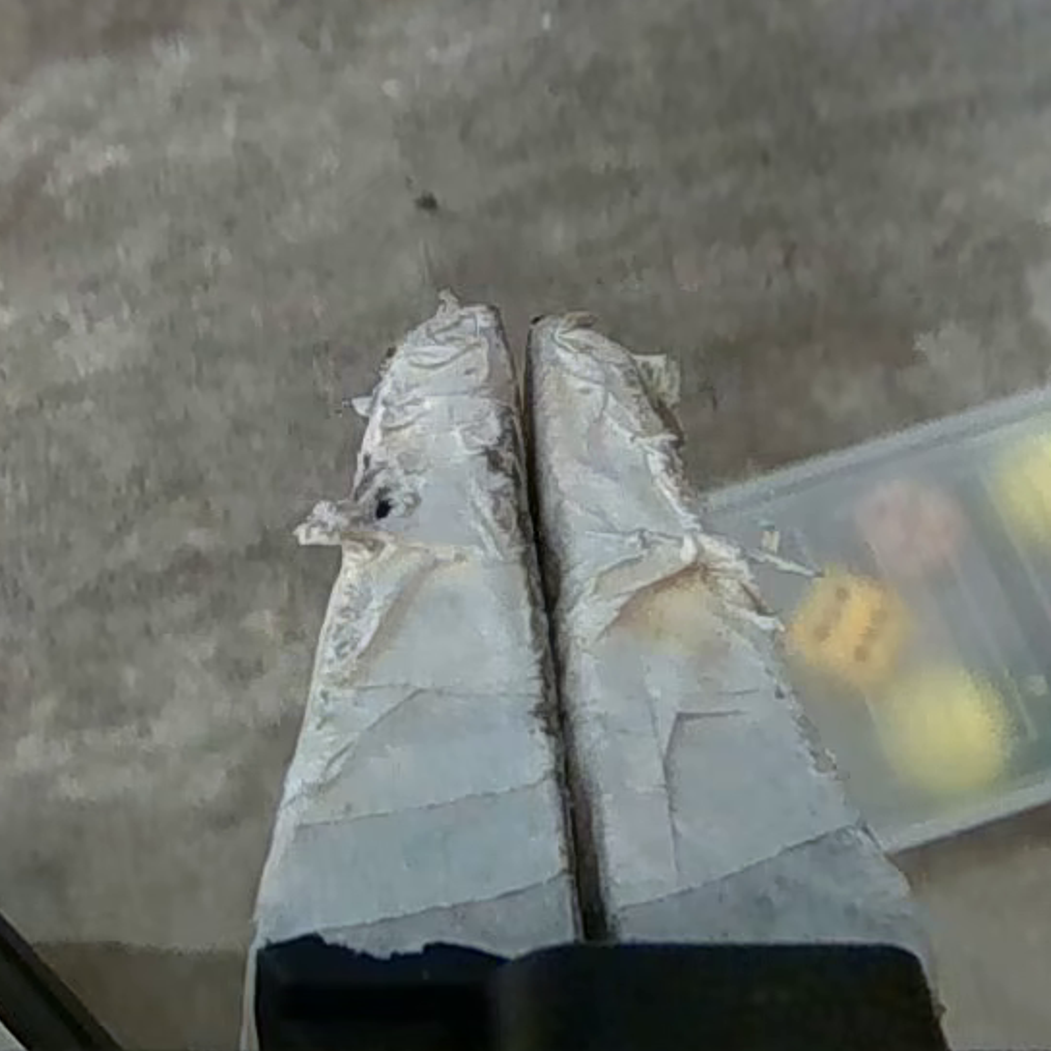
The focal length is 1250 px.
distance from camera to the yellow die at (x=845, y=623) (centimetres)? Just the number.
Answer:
62.9
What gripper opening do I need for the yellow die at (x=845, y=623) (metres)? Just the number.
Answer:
0.053
